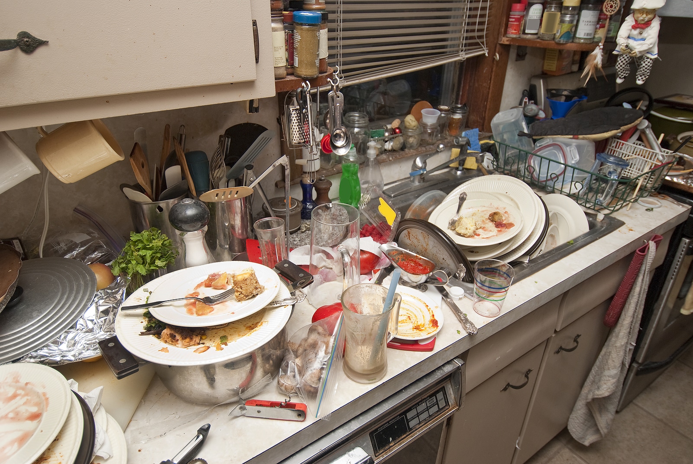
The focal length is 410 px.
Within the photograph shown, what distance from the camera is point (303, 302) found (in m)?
1.00

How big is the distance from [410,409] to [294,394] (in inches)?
10.9

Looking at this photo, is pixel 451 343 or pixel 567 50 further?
pixel 567 50

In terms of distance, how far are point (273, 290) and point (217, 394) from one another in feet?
0.67

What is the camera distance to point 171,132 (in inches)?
43.6

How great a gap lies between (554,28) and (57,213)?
172 centimetres

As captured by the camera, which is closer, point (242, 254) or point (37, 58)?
point (37, 58)

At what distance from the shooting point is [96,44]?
629mm

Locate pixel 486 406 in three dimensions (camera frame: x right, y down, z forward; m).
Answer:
(0.40, 0.50, 1.18)

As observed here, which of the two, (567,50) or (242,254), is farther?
(567,50)

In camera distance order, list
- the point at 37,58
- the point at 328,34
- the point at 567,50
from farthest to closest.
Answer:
the point at 567,50 → the point at 328,34 → the point at 37,58

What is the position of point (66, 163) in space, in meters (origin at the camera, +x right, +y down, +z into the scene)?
(-0.53, -0.13, 0.78)

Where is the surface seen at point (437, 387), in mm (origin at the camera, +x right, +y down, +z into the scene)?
(207, 352, 927)

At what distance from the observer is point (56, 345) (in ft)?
2.37

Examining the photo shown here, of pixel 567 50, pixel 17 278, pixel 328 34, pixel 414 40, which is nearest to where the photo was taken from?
pixel 17 278

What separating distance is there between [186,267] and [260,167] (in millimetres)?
497

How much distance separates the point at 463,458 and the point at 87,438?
1.01 metres

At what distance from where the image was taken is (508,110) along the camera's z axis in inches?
68.9

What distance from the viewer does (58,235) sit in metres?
1.00

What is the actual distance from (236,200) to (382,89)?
88cm

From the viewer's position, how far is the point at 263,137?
3.45ft

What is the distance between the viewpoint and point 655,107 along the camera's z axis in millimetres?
1833

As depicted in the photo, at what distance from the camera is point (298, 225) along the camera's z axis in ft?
4.16
